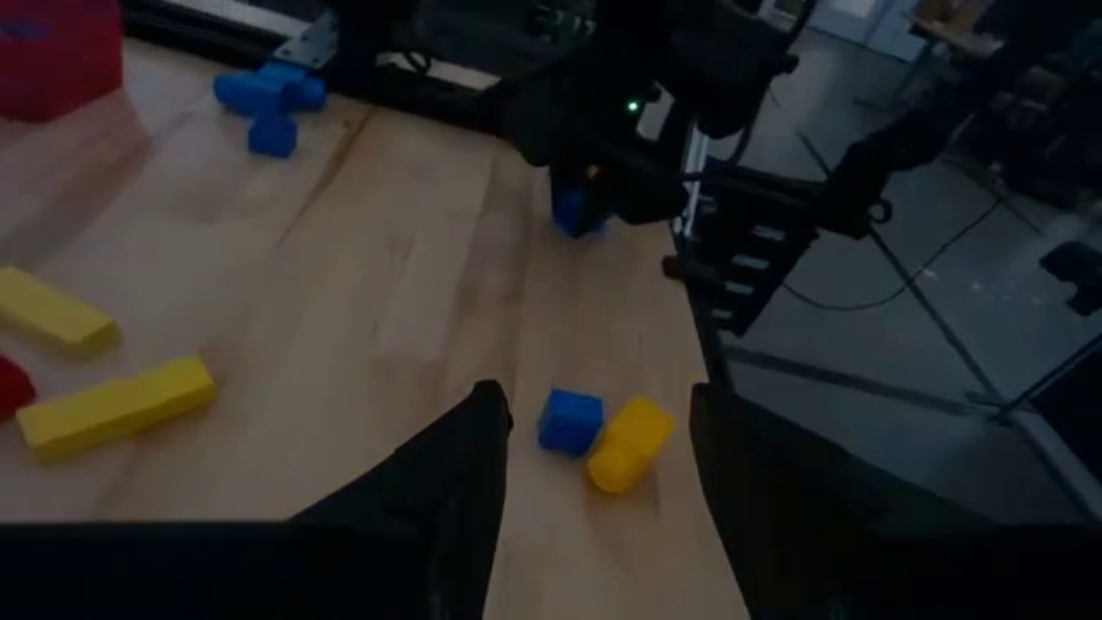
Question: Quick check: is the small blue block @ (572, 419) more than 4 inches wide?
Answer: No.

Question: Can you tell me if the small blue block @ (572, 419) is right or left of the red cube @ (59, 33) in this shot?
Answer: Right.

